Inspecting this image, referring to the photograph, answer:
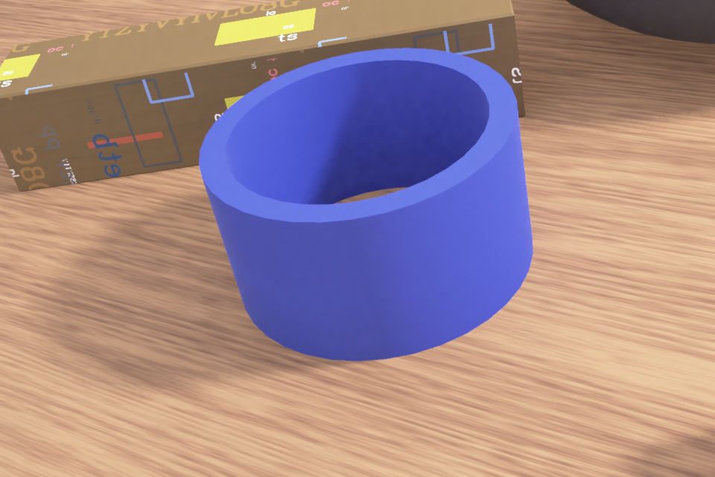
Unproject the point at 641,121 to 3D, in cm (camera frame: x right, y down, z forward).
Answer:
(9.7, -4.0, 36.7)

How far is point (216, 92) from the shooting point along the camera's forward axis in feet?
1.246

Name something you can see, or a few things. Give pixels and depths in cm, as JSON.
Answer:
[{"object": "box", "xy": [201, 72], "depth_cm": 37.5}]

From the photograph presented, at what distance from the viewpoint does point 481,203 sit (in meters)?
0.281

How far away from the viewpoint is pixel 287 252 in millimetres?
280

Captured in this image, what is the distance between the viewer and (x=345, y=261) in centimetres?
27.7

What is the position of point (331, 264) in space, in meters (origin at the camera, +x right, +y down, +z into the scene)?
(-0.007, 0.007, 0.278)

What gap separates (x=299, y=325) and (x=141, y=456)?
5.5 cm

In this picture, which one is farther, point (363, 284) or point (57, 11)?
point (57, 11)

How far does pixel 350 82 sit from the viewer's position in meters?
0.339

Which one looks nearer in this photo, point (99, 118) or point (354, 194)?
point (354, 194)

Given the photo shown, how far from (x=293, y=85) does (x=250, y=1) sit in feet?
0.634

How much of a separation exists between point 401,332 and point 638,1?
14.6cm

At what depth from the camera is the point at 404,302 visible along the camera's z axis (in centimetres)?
28.5

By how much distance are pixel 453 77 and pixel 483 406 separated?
4.05 inches

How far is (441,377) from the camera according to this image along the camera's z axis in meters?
0.286

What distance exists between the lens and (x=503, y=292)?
0.990 feet

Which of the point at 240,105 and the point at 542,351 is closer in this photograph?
the point at 542,351
